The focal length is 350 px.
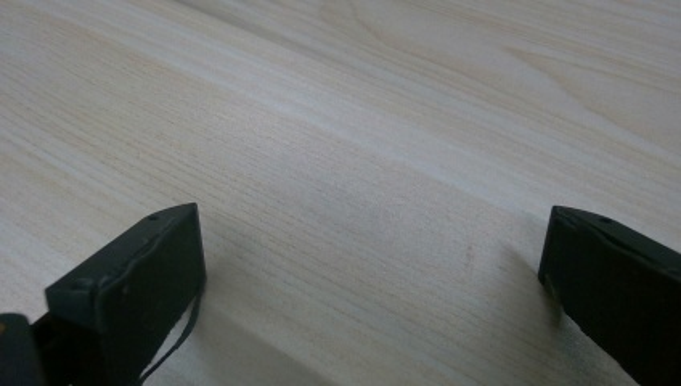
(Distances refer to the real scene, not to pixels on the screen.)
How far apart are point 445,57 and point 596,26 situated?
0.227 feet

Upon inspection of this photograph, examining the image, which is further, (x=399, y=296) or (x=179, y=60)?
(x=179, y=60)

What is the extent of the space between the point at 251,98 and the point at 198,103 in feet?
0.064

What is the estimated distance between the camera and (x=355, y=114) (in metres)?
0.126

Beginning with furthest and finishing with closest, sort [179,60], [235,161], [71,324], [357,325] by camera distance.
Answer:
[179,60]
[235,161]
[357,325]
[71,324]

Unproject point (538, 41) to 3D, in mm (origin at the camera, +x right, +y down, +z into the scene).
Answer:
(82, -63, 143)

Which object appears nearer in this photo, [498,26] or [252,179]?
[252,179]

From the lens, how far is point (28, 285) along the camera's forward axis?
9.9cm

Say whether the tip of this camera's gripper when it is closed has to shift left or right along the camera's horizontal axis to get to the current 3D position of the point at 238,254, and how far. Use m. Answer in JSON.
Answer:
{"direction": "left", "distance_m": 0.039}

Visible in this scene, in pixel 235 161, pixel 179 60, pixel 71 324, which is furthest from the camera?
pixel 179 60

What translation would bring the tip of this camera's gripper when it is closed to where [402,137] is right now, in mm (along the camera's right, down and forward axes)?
(13, -26, 9)

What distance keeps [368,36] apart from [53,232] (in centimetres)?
13.1

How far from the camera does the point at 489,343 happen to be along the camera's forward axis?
0.304 ft

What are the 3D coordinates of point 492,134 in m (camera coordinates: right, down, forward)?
(0.053, -0.020, 0.122)

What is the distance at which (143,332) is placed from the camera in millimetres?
60

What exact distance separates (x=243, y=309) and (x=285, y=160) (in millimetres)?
49

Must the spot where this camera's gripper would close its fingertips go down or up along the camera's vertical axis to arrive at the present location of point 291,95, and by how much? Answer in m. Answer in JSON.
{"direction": "up", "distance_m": 0.043}

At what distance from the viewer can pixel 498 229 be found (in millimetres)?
107

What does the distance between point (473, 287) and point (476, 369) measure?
0.83 inches

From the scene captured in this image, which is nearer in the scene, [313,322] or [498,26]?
[313,322]

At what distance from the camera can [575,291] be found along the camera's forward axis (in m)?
0.077

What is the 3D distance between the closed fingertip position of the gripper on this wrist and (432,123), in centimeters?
4.1

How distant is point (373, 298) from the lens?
9.8cm

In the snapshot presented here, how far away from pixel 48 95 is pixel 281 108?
3.46 inches

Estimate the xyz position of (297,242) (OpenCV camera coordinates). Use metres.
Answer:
(-0.013, 0.015, 0.105)

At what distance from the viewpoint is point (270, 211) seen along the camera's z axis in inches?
4.30

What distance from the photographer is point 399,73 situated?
135 millimetres
